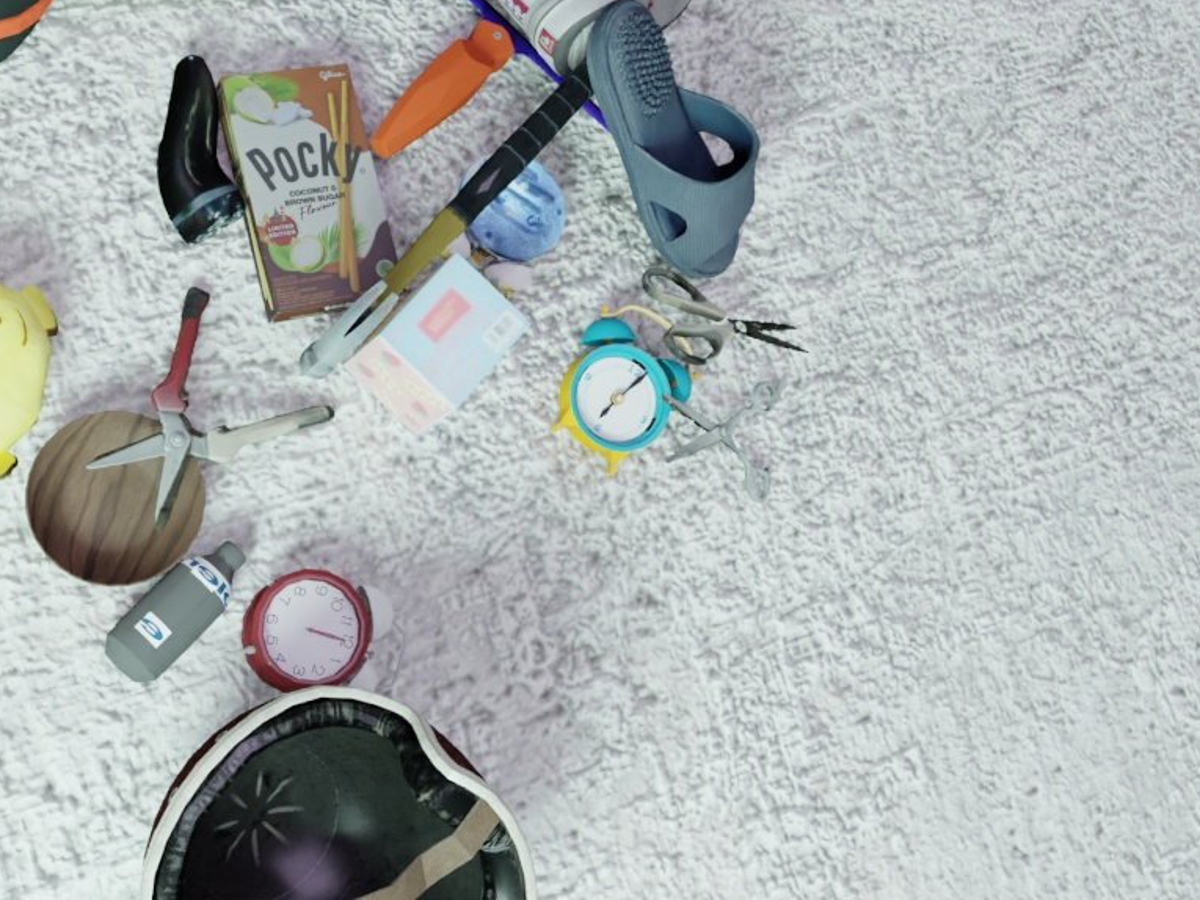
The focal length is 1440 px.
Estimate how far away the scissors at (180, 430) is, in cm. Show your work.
Edges: (86, 468), (333, 412)
Physical size across the line of sight ~ 17.7 cm
Size in pixels = sqrt((333 - 86)**2 + (468 - 412)**2) = 253 px
Distance from the camera = focal length * physical size / size in pixels = 1440 * 17.7 / 253 = 100.7 cm
